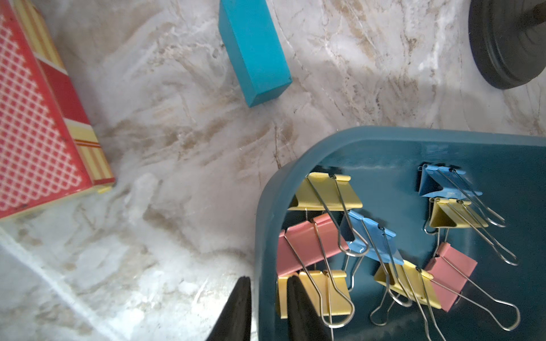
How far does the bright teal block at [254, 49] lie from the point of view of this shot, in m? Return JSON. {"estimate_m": 0.106}
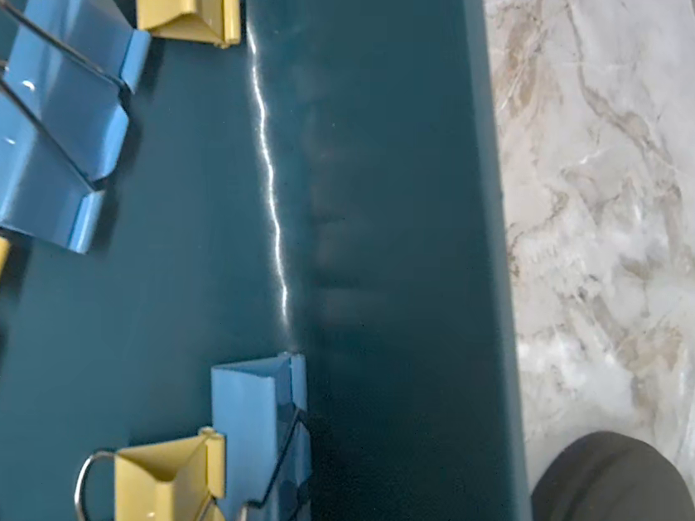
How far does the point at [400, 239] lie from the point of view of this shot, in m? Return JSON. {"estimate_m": 0.127}
